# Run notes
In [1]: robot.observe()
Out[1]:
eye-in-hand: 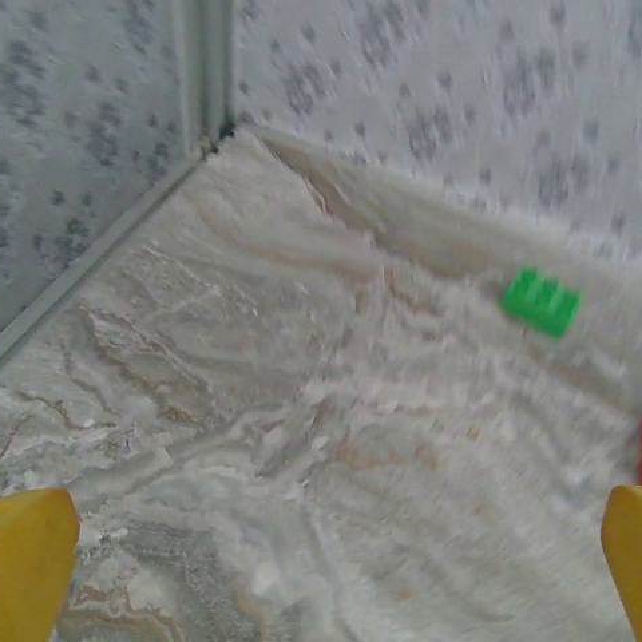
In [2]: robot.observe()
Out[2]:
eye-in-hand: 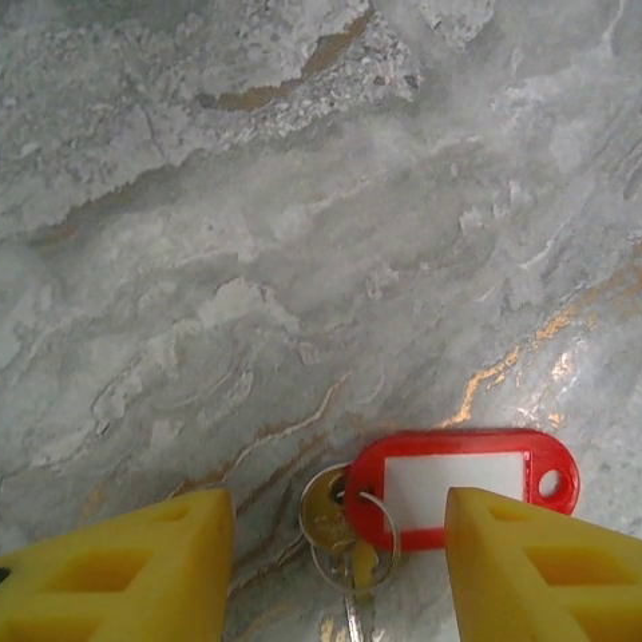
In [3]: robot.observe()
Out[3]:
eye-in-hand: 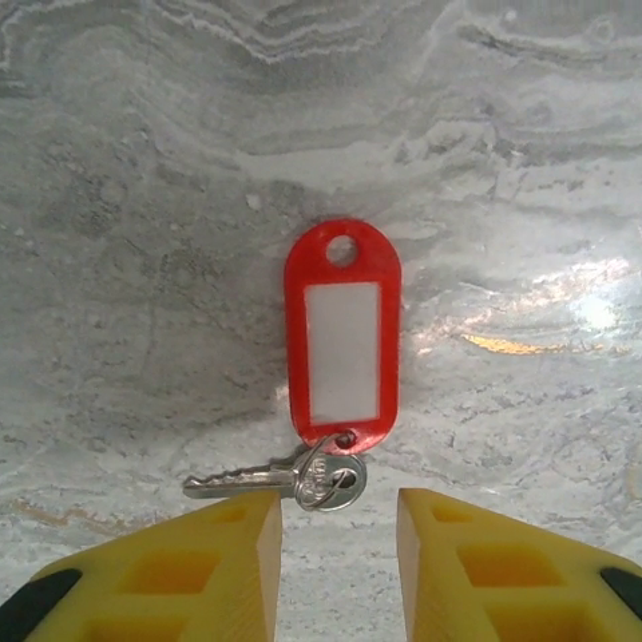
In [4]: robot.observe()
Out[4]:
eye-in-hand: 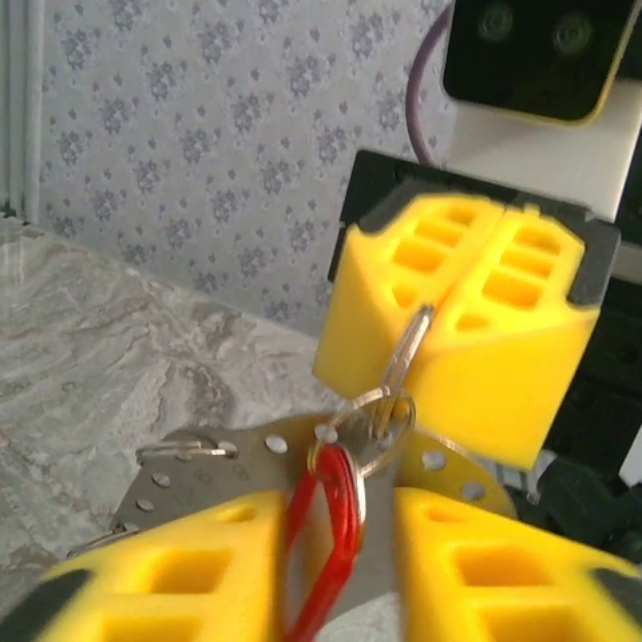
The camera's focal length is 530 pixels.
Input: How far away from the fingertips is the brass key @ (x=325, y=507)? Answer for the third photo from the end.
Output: 0.3 in
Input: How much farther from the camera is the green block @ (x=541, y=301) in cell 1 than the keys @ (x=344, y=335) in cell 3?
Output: 10.0 in
